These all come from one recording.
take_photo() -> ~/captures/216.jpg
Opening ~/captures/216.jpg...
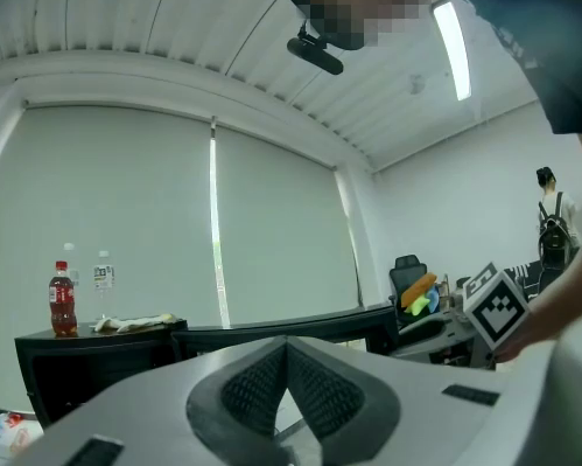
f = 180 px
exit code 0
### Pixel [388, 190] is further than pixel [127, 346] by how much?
Approx. 264 cm

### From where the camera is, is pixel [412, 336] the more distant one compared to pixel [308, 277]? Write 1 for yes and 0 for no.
0

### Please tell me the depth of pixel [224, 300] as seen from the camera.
Approx. 104 cm

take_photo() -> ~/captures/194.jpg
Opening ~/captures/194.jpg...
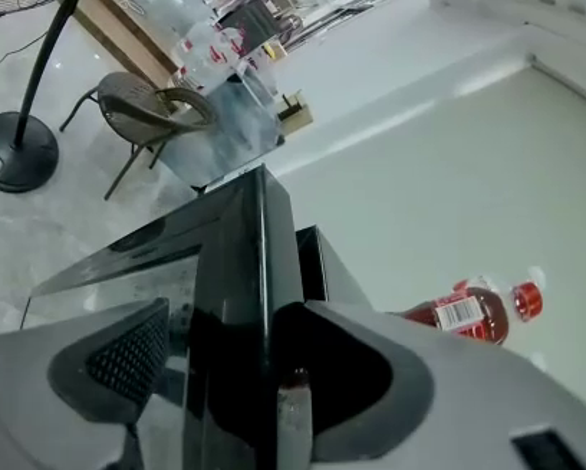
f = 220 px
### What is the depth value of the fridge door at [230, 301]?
Approx. 10 cm

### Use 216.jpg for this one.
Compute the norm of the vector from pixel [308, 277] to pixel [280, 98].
Approx. 188 cm

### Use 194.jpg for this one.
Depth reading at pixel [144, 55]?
Approx. 114 cm

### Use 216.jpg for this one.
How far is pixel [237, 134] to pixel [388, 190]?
Approx. 256 cm

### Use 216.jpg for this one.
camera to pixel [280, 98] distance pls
Approx. 168 cm

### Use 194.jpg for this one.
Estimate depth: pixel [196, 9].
Approx. 187 cm

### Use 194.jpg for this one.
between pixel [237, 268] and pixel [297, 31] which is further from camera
Pixel [297, 31]

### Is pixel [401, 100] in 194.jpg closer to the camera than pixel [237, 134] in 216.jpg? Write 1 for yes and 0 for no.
1

